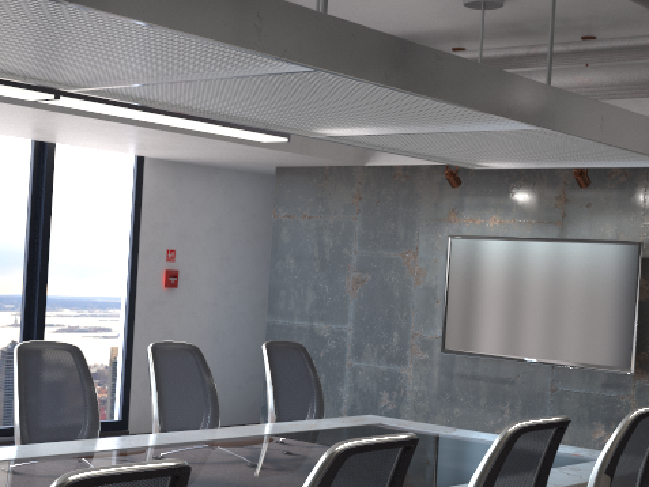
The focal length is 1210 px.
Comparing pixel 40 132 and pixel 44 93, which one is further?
pixel 40 132

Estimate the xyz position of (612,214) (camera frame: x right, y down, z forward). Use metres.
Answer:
(2.12, -0.21, 9.13)

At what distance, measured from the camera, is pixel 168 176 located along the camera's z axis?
1125 cm

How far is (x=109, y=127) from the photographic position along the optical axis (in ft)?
28.1

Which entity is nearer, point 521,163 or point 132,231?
point 521,163

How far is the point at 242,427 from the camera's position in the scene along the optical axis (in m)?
6.35

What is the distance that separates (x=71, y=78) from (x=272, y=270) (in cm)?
641

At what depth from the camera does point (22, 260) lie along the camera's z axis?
1005 centimetres

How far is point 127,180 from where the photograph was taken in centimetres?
1089

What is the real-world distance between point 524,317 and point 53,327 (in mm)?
3962

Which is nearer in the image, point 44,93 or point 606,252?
point 44,93

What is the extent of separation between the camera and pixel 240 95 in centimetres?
505

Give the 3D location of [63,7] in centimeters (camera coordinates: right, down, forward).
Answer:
(-75, -68, 343)

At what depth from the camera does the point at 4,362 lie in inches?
391

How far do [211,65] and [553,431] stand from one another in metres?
1.77

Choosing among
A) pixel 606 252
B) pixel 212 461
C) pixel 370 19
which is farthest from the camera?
pixel 606 252

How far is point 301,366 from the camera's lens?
7.34 m

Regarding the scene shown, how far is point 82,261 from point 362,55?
6604 mm

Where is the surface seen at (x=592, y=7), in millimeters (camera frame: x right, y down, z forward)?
(1665, -1472, 7726)

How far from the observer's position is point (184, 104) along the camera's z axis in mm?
5393

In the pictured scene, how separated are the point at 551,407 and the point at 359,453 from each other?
6.21 m

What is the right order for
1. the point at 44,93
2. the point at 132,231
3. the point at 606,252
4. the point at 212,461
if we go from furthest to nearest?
the point at 132,231 → the point at 606,252 → the point at 44,93 → the point at 212,461

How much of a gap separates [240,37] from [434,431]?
3.50 meters
